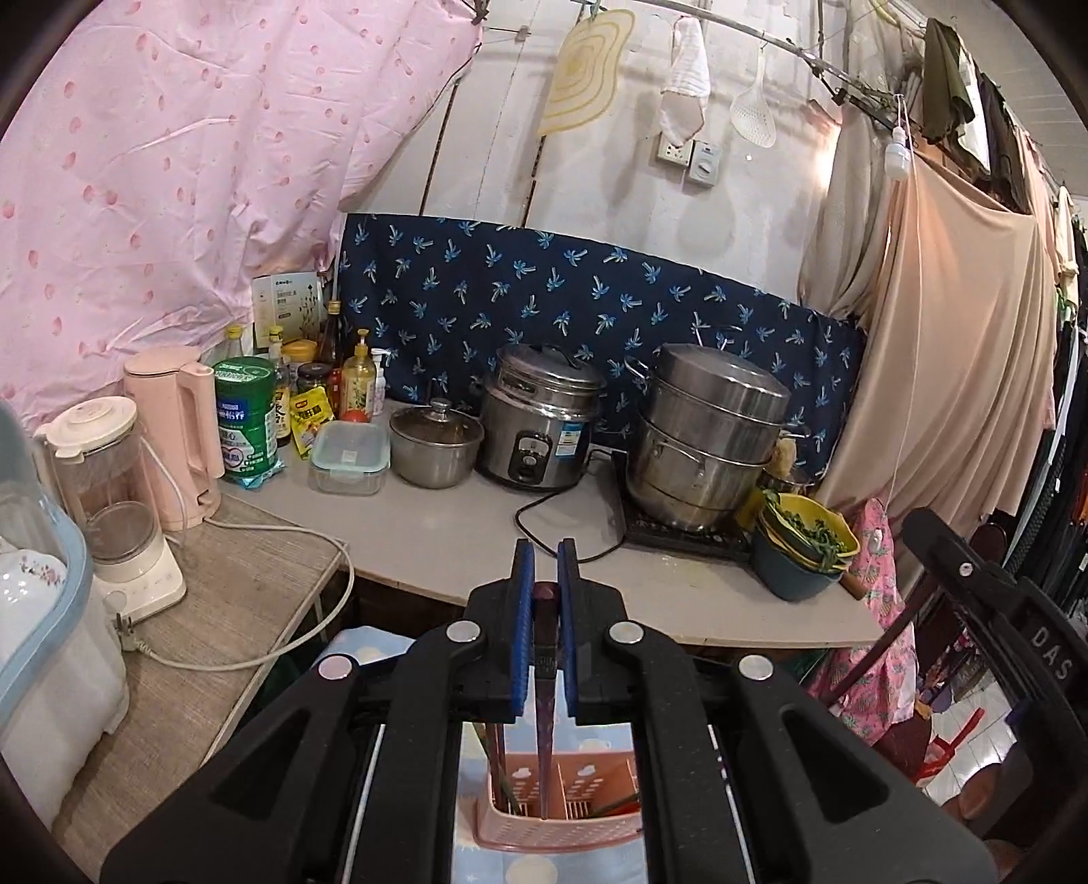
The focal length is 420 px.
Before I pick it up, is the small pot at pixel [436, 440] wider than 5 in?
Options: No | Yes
Yes
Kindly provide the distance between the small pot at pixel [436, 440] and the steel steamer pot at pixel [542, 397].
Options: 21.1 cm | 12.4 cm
21.1 cm
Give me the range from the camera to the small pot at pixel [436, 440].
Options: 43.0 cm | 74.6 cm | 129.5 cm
74.6 cm
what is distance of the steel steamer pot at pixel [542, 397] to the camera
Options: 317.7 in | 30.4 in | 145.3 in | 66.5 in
30.4 in
